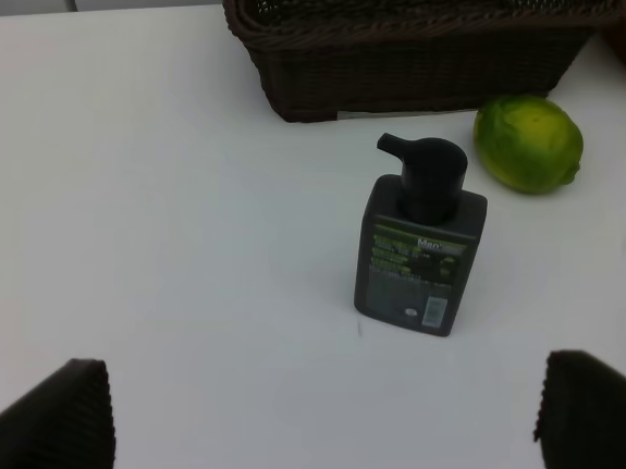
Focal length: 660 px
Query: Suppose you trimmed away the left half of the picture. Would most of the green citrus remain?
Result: yes
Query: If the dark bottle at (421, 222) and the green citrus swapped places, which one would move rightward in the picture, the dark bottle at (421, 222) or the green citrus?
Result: the dark bottle
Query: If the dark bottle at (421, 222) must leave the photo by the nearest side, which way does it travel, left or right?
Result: right
